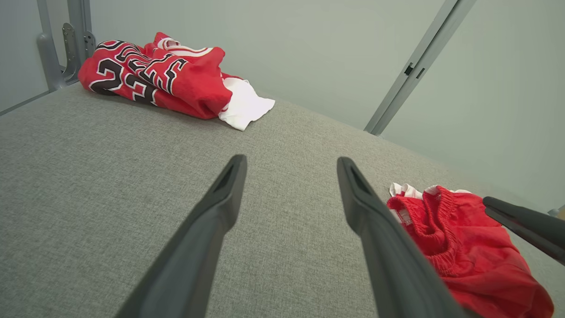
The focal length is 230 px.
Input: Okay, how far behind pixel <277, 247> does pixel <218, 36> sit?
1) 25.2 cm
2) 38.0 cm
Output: 2) 38.0 cm
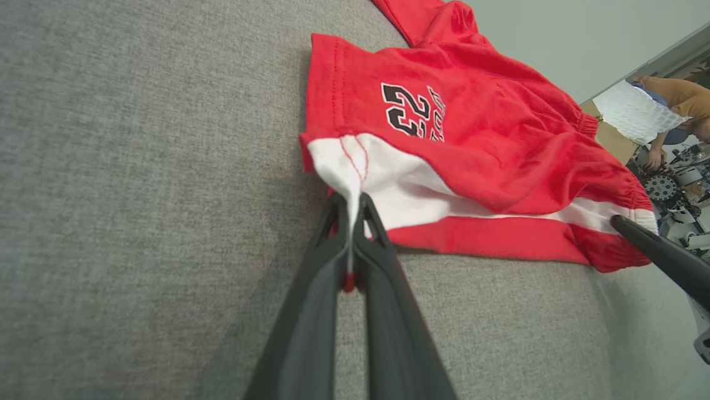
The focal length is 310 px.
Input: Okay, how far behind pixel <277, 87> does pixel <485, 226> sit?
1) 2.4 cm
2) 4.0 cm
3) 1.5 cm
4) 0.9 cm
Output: 2) 4.0 cm
